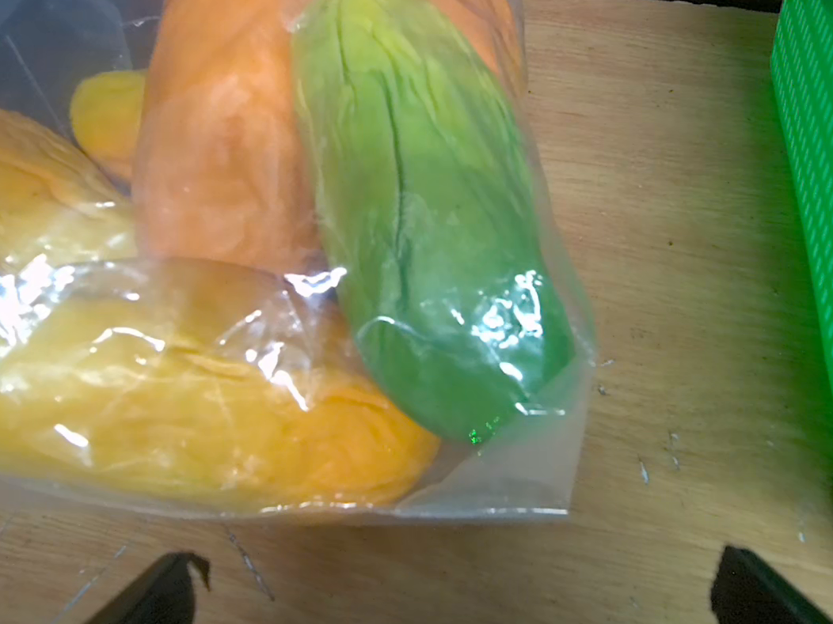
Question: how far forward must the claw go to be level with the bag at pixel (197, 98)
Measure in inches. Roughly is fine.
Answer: ~3 in

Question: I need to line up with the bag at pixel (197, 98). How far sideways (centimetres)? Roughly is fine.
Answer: left: 6 cm

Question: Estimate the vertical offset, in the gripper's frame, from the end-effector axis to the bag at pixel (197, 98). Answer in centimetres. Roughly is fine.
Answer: up: 7 cm

